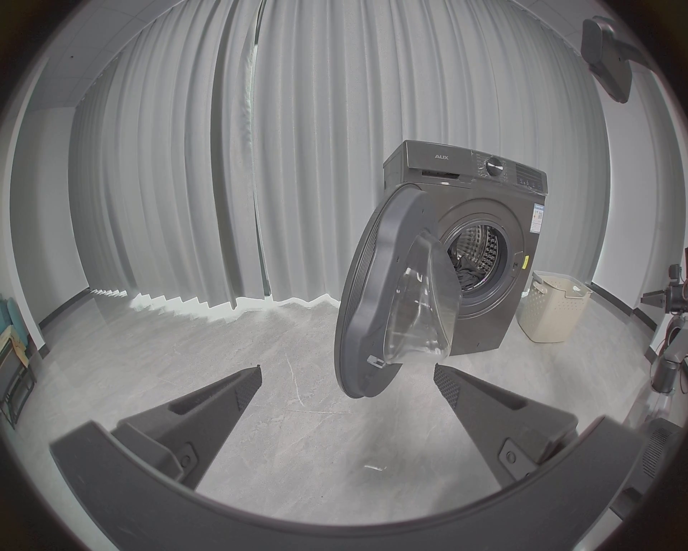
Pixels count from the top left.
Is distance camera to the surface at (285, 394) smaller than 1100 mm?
Yes.

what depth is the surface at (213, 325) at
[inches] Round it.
39 in.

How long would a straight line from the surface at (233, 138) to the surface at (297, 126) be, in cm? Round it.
35 cm.

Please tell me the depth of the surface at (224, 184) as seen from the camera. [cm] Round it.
88 cm.

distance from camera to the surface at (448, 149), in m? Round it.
0.43 m.

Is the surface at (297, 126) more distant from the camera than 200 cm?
No.

